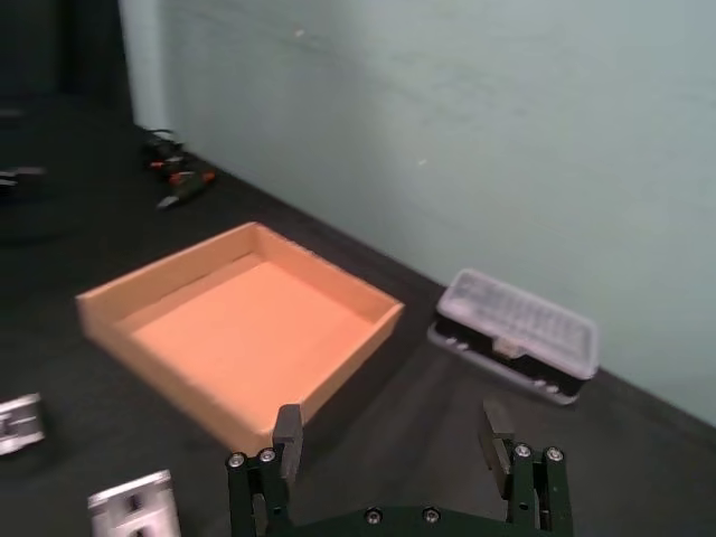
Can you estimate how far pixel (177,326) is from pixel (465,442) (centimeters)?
27.6 cm
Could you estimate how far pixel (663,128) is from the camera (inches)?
23.1 in
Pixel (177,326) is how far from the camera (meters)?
0.404 m
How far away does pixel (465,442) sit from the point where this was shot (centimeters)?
37.3 cm
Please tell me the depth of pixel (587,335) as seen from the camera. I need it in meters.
0.456 m
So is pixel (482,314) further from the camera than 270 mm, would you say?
Yes
